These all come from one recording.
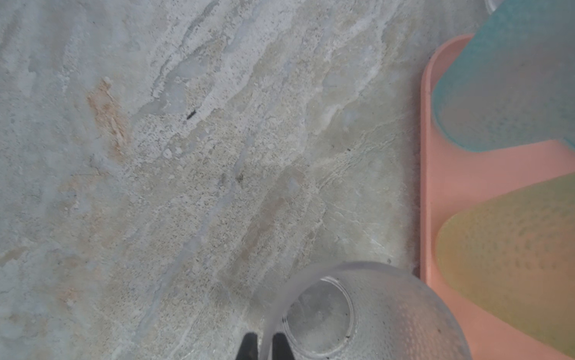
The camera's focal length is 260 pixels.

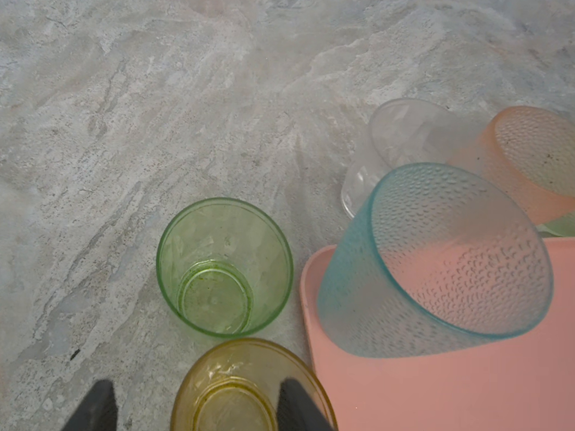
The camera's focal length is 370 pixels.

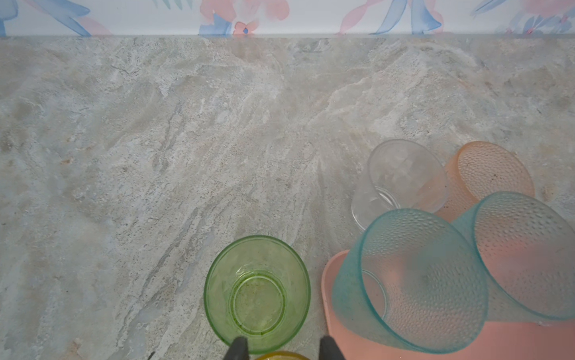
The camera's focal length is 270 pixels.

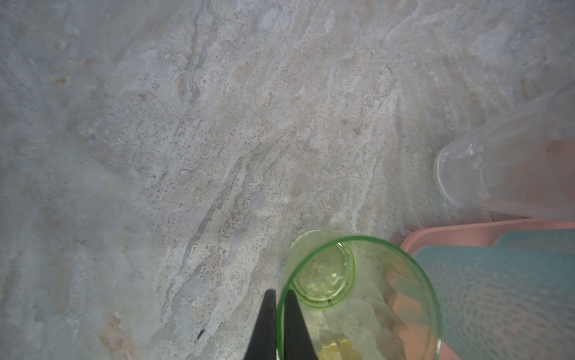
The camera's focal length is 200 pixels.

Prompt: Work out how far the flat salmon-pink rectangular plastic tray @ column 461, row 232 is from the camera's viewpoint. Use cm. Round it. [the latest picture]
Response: 17 centimeters

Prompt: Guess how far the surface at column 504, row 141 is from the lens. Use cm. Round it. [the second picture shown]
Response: 30 centimeters

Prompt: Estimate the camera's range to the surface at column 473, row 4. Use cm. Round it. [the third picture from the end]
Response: 51 centimeters

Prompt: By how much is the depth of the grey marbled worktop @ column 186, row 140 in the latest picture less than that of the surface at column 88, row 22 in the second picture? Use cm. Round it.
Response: 19 centimeters

